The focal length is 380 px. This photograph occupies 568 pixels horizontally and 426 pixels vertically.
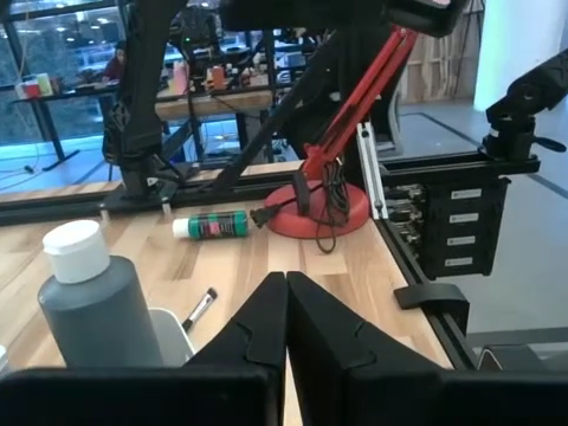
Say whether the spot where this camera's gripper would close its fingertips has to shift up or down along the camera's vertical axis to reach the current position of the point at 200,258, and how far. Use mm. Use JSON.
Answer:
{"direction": "down", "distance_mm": 37}

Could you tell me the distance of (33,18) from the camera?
13.205ft

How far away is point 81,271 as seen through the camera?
18.0 cm

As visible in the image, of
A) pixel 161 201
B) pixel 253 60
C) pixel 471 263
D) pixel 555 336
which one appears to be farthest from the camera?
pixel 253 60

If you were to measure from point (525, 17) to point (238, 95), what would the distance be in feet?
11.050

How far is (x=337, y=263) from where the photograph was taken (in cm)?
44.2

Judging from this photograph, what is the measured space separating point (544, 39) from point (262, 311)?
15.476 ft

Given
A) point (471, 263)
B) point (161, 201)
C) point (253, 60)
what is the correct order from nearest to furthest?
point (161, 201) → point (471, 263) → point (253, 60)

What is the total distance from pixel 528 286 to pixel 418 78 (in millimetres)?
3727

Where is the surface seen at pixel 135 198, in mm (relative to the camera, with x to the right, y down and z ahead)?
(-251, -25, 629)

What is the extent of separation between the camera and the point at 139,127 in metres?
0.566

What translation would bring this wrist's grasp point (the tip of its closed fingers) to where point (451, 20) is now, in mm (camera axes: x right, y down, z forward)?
(72, -105, 65)

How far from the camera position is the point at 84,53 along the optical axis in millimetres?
4123

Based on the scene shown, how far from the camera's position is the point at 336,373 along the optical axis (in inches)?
2.54

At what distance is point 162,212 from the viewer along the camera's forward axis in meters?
0.627

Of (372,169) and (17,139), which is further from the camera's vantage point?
(17,139)

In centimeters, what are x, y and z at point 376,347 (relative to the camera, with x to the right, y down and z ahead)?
(1.5, 2.3, 6.5)

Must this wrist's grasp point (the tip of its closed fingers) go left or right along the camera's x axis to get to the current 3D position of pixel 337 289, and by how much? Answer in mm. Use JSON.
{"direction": "right", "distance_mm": 52}

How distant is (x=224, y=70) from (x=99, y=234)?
1.953 meters

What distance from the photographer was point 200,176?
74.9 centimetres

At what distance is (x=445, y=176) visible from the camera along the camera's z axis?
62.1 cm

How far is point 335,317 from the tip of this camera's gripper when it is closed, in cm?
3.4

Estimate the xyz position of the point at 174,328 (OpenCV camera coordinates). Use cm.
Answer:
(-7.2, 7.5, 24.4)

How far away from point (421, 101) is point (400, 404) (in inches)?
211.41

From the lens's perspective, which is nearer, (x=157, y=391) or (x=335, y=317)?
(x=157, y=391)

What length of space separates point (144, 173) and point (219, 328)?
0.362 meters
